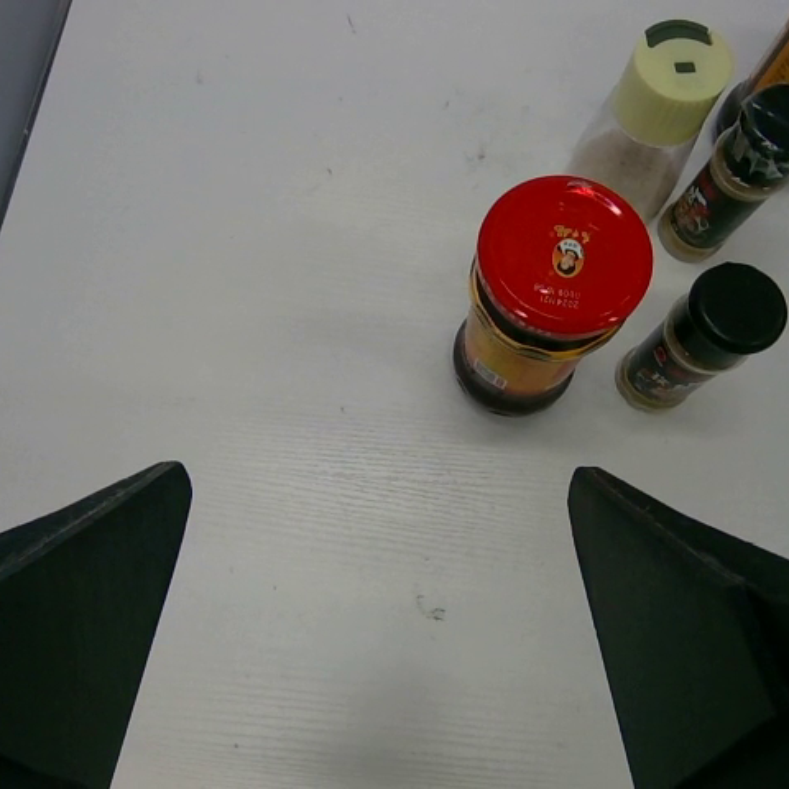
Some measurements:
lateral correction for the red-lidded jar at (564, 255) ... right
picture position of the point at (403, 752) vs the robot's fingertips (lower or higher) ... lower
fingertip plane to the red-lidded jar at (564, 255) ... 107 mm
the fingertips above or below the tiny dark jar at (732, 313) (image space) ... below
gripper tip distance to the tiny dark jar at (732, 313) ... 186 mm
